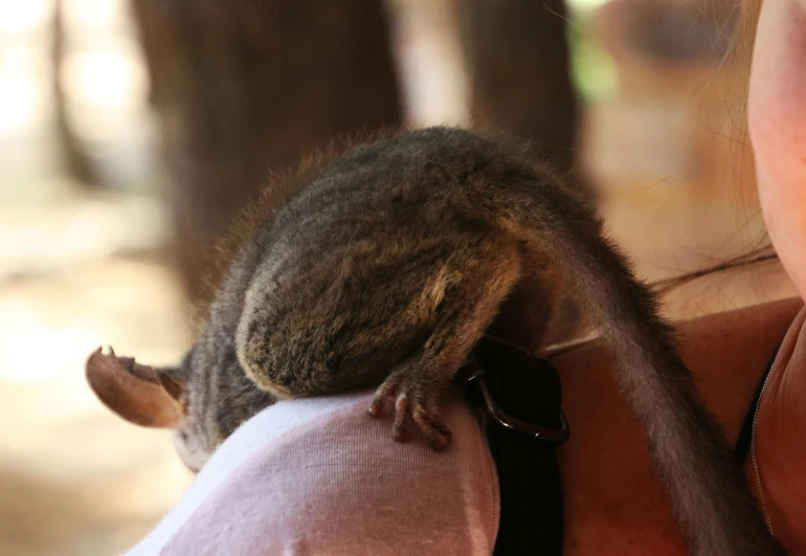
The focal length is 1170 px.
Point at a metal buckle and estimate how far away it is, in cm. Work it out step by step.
Pixel: (511, 420)
Edges: (463, 377), (561, 443)
Size in the image = √((561 - 463)² + (443 - 377)²) = 118 px
Real size ≈ 3.5 cm
Depth = focal length · real size / size in the image = 1170 · 3.5 / 118 = 34.7 cm
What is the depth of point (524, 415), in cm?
34.8
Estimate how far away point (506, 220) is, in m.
0.384
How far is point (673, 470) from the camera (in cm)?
33.1
